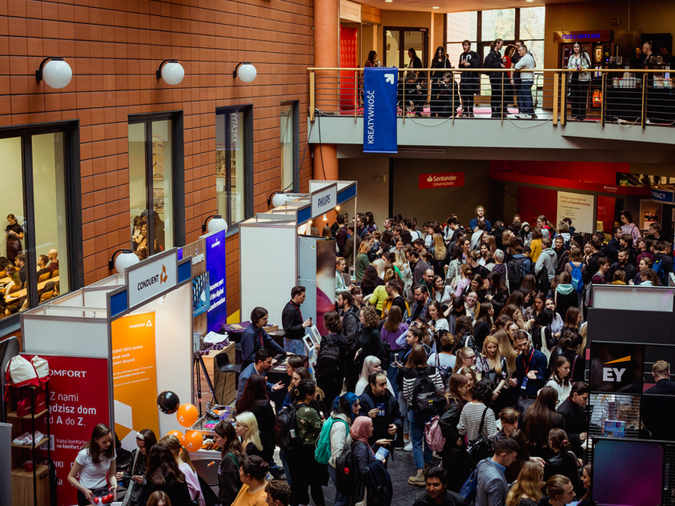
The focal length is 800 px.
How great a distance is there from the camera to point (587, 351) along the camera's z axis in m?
7.95

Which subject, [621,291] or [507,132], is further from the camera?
[507,132]

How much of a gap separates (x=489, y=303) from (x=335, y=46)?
1059cm

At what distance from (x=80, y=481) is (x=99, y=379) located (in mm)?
879

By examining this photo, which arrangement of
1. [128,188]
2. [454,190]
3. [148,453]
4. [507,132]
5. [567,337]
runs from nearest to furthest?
[148,453], [567,337], [128,188], [507,132], [454,190]

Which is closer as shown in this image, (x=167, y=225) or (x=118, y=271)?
(x=118, y=271)

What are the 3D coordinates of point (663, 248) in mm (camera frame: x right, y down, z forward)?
(5465, -74, 13242)

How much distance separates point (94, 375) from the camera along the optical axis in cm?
699

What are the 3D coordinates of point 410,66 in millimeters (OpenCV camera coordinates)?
(2002, -5113, 21862)

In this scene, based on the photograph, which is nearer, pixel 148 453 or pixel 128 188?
pixel 148 453

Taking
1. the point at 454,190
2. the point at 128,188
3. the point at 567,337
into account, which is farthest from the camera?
the point at 454,190

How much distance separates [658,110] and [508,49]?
4950mm

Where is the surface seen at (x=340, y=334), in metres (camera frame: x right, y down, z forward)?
(0.04, 0.97, 9.52)

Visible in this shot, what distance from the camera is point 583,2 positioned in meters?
22.4

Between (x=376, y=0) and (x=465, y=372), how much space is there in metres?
16.6

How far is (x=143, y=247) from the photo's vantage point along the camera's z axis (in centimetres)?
1136

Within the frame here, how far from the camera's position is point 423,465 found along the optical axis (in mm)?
8592

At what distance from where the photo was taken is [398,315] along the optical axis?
956 centimetres

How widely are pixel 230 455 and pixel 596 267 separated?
763 centimetres

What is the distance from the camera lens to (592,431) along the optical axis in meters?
6.08

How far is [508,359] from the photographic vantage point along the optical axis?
834cm

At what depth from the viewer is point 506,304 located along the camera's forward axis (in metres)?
9.90

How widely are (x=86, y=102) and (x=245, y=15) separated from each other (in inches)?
220
